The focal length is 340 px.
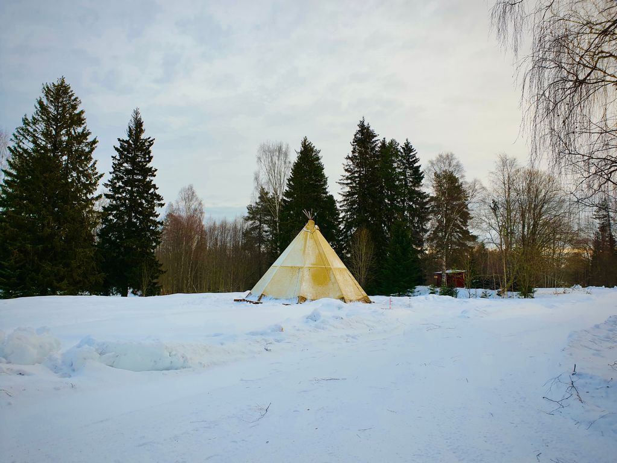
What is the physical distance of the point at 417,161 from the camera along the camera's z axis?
3159 centimetres

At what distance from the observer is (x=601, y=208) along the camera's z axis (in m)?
4.30

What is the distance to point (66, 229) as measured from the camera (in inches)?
670

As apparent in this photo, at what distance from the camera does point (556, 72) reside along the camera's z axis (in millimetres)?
4129

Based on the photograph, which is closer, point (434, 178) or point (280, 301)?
point (280, 301)

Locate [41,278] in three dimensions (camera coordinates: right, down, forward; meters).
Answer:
(-12.58, 2.23, 15.86)

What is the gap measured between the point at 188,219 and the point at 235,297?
19.2 meters

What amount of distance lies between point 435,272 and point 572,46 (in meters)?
26.9

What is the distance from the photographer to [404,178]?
98.6ft

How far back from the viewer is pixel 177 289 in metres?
27.7

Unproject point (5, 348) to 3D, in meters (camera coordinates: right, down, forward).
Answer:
(-3.69, 1.43, 4.09)

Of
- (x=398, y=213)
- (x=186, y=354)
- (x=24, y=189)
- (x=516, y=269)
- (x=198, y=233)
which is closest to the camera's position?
(x=186, y=354)

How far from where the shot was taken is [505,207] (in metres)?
22.9

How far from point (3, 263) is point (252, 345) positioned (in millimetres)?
15863

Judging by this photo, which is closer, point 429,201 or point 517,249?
point 517,249

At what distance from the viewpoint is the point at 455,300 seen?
14320 mm

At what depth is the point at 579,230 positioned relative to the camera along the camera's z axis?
6.43 meters

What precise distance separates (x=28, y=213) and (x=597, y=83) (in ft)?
68.7

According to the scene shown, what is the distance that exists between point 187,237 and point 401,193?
18.7 m

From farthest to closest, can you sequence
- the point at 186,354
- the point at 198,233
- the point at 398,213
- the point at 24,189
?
the point at 198,233
the point at 398,213
the point at 24,189
the point at 186,354

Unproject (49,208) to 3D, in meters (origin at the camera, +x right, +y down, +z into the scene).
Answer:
(-13.01, -1.17, 16.91)

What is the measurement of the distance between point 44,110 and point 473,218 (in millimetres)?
27736
